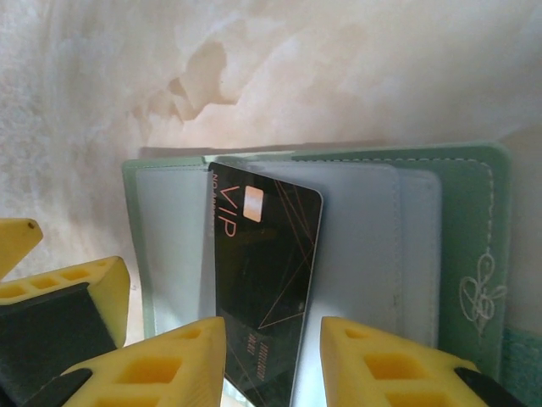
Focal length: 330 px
* **distance from camera to the wallet at (423, 237):** 8.3 centimeters
* **pixel (286, 15) distance to camera:** 10.5 centimeters
* **which nearer pixel (46, 22) vs pixel (174, 173):** pixel (174, 173)
* **shallower of pixel (131, 74) and pixel (229, 116):** pixel (229, 116)
* **depth at pixel (95, 292):** 12.7 centimeters
* **the wallet at (423, 237)–pixel (95, 292) distance:** 11.7 centimeters
* **depth to pixel (116, 89):** 18.4 centimeters
